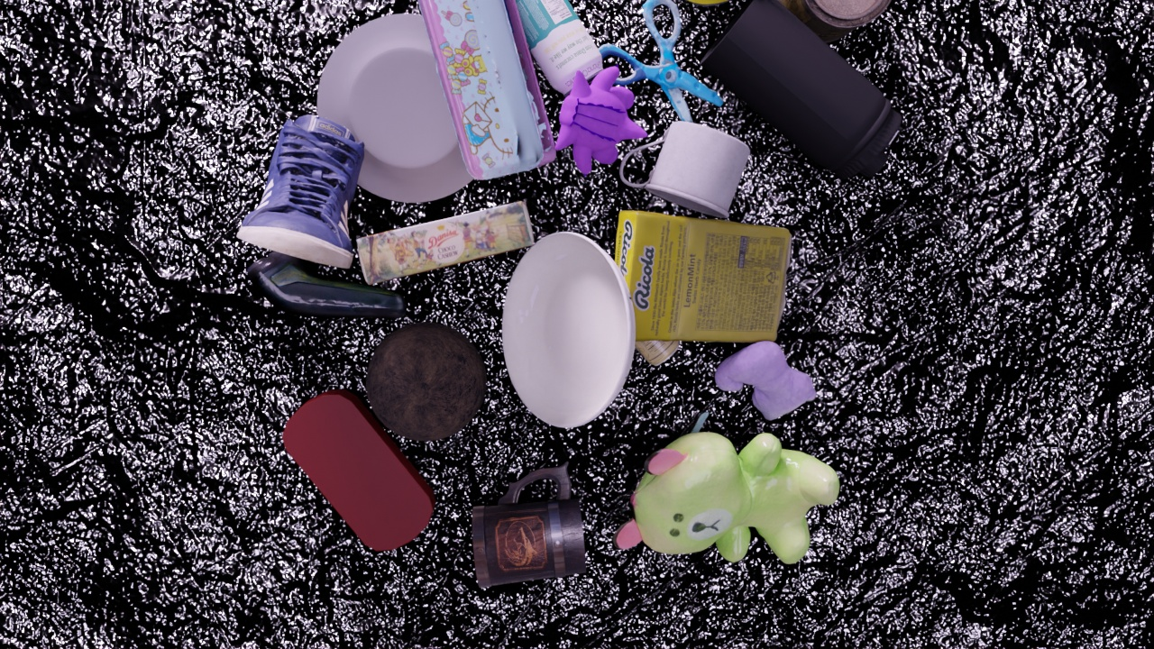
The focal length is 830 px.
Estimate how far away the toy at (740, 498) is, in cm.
82.7
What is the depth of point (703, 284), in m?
0.779
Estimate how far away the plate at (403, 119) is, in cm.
80.0
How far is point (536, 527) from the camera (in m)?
0.804
